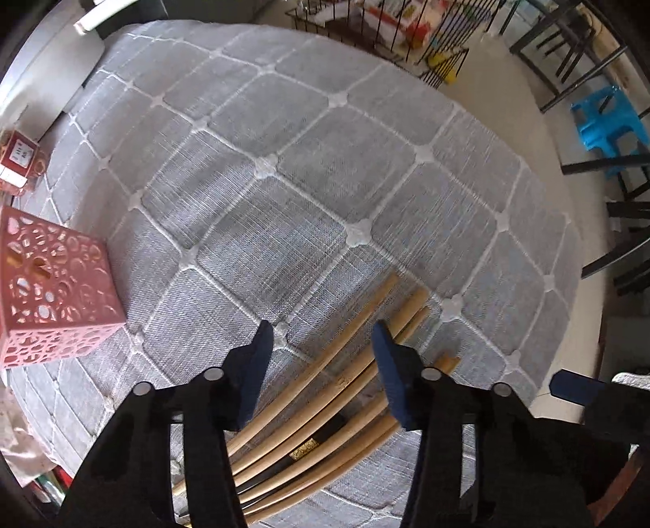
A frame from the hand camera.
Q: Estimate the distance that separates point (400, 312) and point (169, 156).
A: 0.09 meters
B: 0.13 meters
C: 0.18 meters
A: C
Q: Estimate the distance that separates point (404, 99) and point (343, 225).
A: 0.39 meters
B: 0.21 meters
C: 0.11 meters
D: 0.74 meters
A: C
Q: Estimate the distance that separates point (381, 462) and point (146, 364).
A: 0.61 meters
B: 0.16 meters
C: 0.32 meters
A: B
